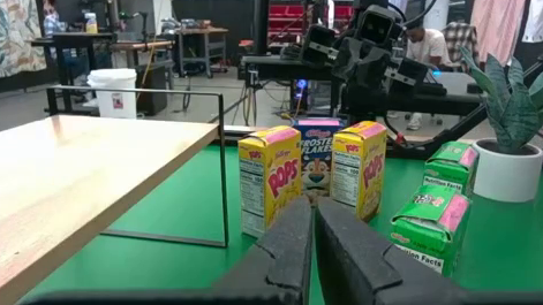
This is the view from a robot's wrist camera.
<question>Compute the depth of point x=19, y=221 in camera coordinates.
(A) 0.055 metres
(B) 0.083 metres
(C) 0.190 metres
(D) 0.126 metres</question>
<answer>C</answer>
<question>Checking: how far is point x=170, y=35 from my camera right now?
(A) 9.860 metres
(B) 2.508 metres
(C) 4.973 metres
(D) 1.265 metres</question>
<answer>C</answer>
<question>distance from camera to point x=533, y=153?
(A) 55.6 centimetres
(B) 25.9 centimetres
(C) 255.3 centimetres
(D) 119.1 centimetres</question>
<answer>A</answer>
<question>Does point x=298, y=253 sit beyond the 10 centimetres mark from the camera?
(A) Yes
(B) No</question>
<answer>B</answer>
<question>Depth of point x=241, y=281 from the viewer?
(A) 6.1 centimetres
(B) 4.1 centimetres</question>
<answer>A</answer>
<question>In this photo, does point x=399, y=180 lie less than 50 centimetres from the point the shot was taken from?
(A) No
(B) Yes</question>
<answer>A</answer>
